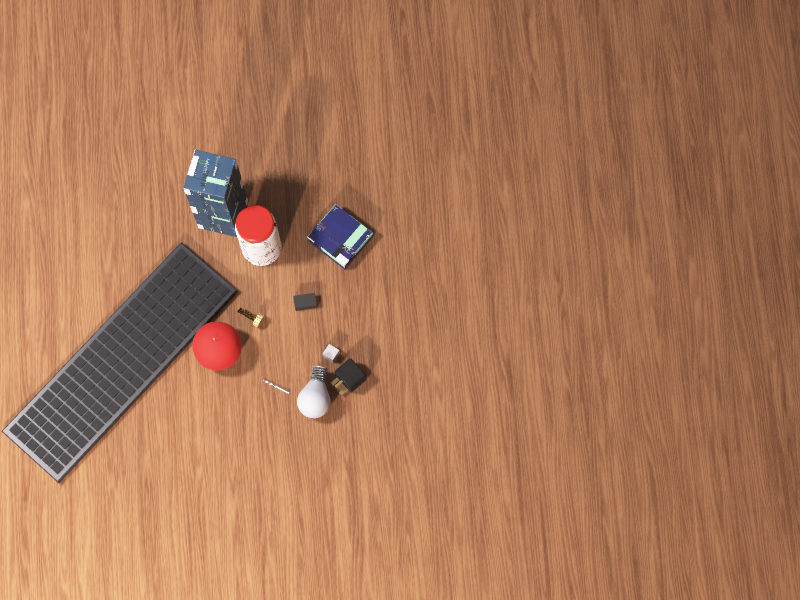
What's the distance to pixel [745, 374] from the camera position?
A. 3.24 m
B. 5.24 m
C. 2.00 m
A
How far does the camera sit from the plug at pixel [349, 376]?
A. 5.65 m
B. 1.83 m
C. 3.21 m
C
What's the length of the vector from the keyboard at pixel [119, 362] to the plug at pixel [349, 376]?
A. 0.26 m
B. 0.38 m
B
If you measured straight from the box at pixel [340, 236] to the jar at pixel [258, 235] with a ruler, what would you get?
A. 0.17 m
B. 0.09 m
A
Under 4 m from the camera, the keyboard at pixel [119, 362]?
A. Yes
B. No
A
